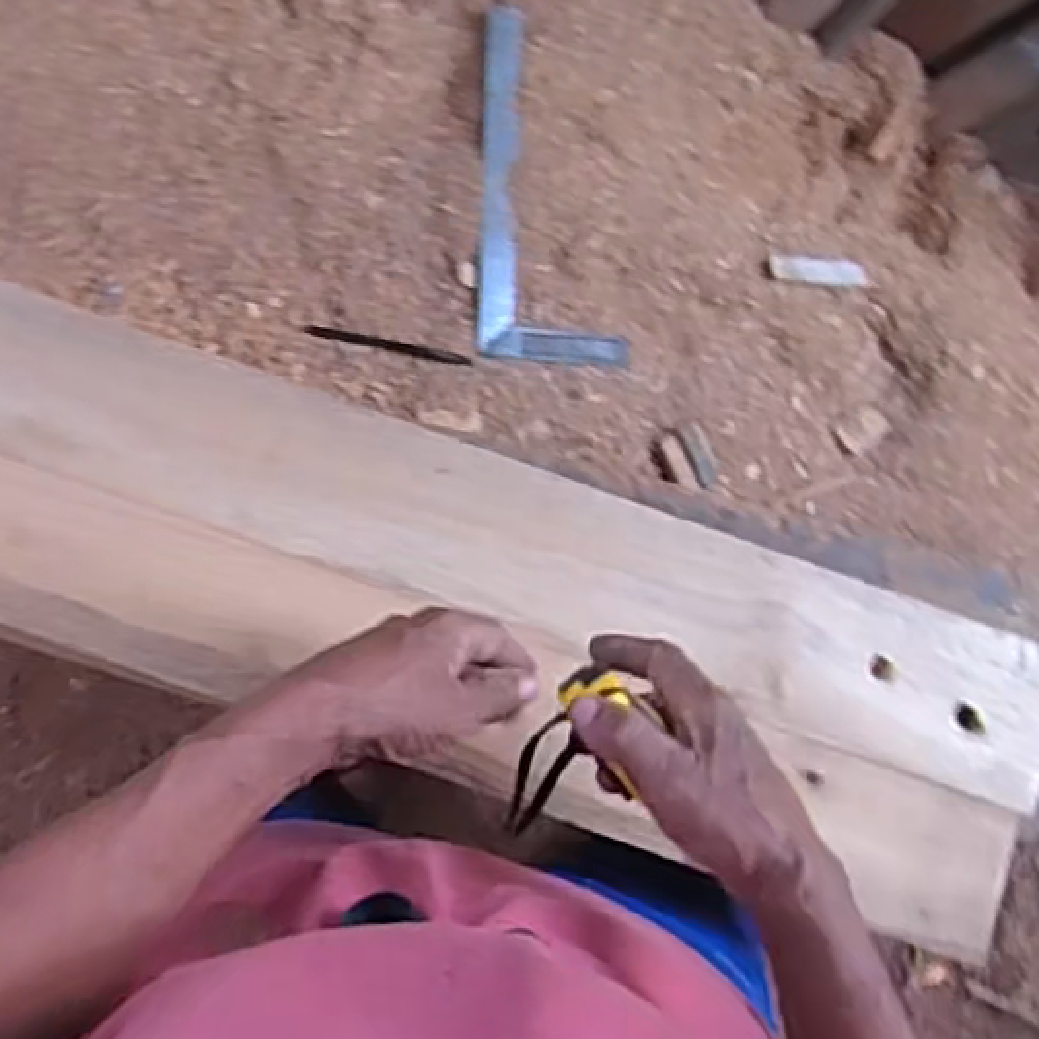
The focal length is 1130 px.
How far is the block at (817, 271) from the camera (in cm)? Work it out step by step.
Edges: (766, 268), (867, 276)
True size across the view ≈ 9.4 cm
Size in pixels = √((867 − 766)² + (276 − 268)²) = 101 px
Distance = focal length × true size / size in pixels = 1130 × 9.4 / 101 = 105.2 cm
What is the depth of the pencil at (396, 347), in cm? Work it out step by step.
Edges: (302, 328), (472, 364)
True size across the view ≈ 14.7 cm
Size in pixels = √((472 − 302)² + (364 − 328)²) = 174 px
Distance = focal length × true size / size in pixels = 1130 × 14.7 / 174 = 95.5 cm
